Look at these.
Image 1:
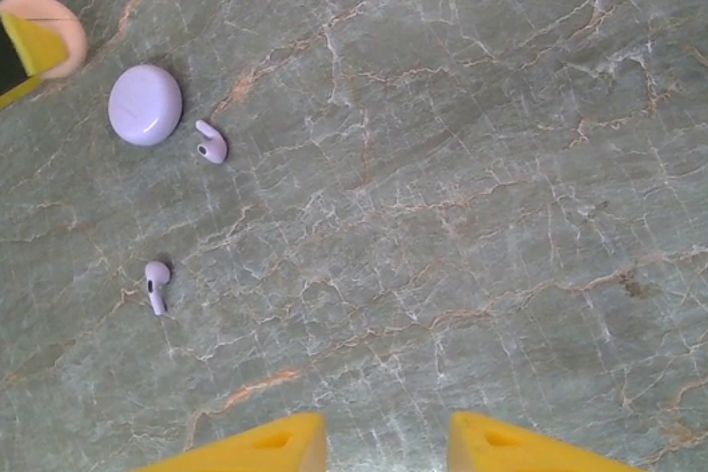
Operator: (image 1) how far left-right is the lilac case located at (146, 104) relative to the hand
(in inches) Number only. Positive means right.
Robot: -6
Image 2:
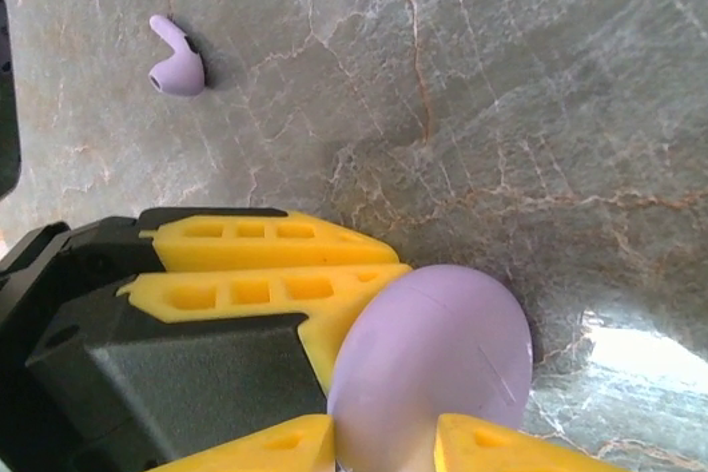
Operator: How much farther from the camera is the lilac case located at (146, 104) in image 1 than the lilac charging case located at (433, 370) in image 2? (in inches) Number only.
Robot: 9
